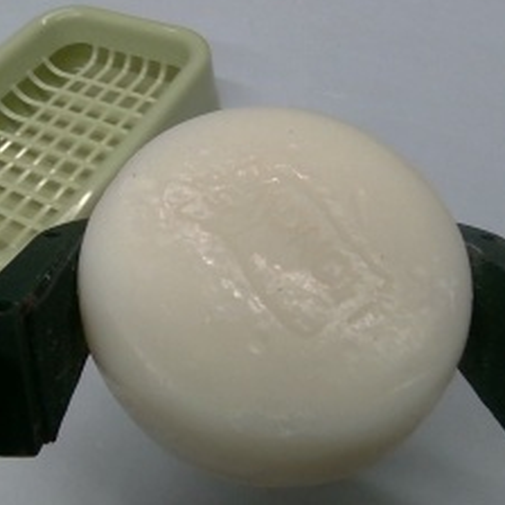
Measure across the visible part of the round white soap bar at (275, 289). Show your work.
Actual size ≈ 5.7 cm
Endpoints: (170, 447), (374, 141)
Apparent size = sqrt((374 - 170)^2 + (447 - 141)^2) = 368 px
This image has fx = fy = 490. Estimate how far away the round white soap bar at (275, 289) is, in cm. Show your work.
Depth = focal length * actual size / apparent size = 490 * 5.7 / 368 = 7.6 cm
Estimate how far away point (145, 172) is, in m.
0.080
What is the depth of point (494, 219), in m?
0.167
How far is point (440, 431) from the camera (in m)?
0.130
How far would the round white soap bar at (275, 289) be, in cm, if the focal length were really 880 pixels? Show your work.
Depth = focal length * actual size / apparent size = 880 * 5.7 / 368 = 13.6 cm
